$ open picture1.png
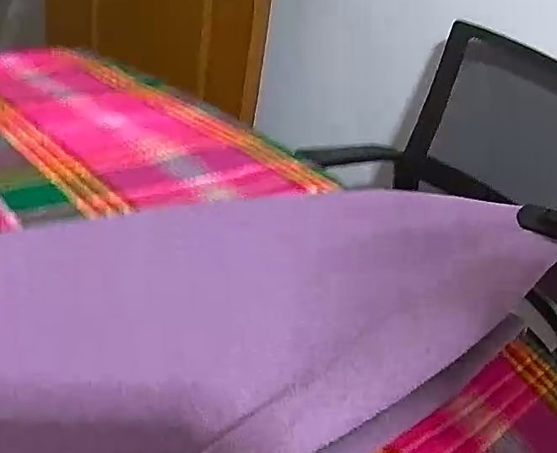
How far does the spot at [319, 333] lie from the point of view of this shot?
The spot at [319, 333] sits about 199 mm away.
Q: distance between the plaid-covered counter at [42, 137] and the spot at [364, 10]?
Roughly 879 mm in a straight line.
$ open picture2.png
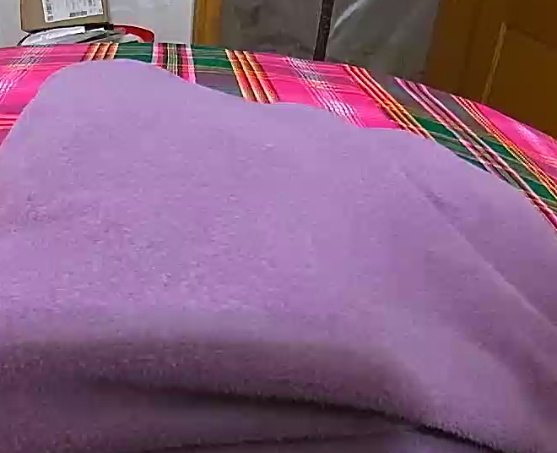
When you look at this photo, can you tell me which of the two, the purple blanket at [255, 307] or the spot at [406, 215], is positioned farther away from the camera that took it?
I'd go with the spot at [406, 215].
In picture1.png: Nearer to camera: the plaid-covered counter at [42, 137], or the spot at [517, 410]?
Going with the spot at [517, 410].
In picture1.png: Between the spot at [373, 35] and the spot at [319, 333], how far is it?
Roughly 987 mm.
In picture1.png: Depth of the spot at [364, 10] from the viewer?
Depth: 1046 mm.
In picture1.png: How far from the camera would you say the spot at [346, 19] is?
About 1084 mm from the camera.
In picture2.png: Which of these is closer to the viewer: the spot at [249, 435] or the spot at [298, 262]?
The spot at [249, 435], by the look of it.
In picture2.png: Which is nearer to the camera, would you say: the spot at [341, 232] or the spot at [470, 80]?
The spot at [341, 232] is closer to the camera.
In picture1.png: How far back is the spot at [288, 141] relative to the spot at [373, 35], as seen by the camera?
Roughly 238 mm.
